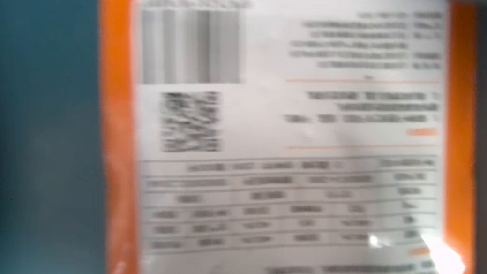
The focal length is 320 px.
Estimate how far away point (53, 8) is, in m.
0.09
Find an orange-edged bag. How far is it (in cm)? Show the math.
Position in the image: (289, 100)
Edge pixels: (107, 196), (474, 196)
Span in pixels = 474 − 107 = 367 px
True span ≈ 10.4 cm
Distance from the camera = focal length × true span / span in pixels = 320 × 10.4 / 367 = 9.1 cm
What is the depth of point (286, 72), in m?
0.09
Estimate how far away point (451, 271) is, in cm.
9.1
